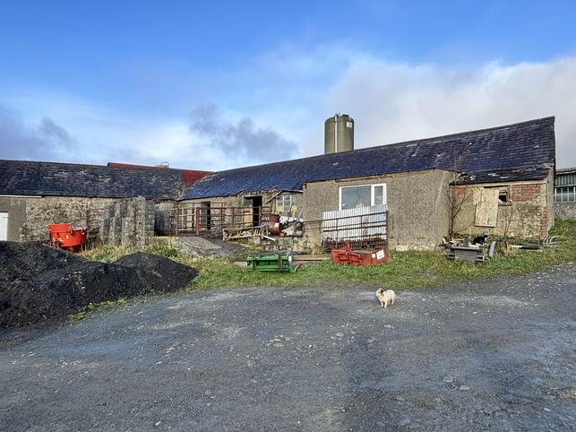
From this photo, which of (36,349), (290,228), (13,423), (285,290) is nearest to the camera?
(13,423)

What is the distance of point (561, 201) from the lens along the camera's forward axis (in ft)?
88.0

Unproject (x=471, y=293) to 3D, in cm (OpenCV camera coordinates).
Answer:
(393, 168, 932)

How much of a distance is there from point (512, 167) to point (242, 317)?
14.5 metres

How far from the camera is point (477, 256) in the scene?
12.6 meters

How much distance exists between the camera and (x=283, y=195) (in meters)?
23.3

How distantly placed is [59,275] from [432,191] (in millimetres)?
12130

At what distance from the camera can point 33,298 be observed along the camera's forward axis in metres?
8.79

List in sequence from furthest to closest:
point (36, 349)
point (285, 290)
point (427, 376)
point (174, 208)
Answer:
point (174, 208) → point (285, 290) → point (36, 349) → point (427, 376)

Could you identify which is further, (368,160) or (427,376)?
(368,160)

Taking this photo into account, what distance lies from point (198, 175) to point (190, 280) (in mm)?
30009

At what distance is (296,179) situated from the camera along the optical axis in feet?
80.6

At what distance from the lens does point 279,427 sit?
11.8 feet

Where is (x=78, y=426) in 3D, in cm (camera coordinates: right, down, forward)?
(-188, 188, 367)

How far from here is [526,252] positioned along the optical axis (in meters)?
13.8

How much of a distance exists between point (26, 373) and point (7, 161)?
29.5m

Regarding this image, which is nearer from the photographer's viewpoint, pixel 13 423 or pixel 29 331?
pixel 13 423

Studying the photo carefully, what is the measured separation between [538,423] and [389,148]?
2076cm

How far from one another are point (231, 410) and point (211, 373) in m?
1.07

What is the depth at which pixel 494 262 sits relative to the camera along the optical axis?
12548mm

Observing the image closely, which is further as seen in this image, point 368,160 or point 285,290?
point 368,160

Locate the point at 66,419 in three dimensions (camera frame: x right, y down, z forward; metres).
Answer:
(-2.06, 1.89, 3.81)

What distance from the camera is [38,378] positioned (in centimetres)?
493
